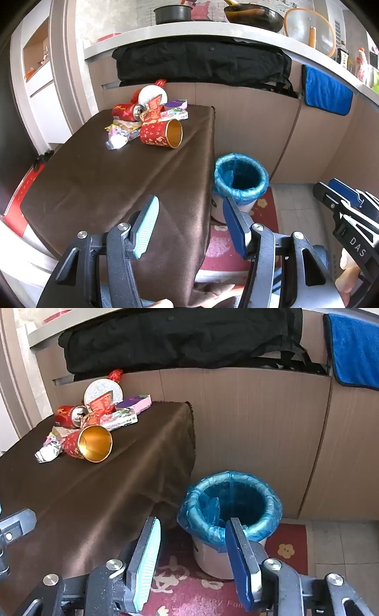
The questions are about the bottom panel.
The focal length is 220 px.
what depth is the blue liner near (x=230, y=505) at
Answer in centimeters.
65.7 cm from the camera.
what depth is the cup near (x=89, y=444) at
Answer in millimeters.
About 353 mm.
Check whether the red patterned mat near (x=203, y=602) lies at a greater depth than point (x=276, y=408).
yes
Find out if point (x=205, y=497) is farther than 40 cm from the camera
yes
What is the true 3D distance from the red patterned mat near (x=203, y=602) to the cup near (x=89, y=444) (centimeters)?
56.2 cm
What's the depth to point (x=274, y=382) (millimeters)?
Maybe 457 mm.
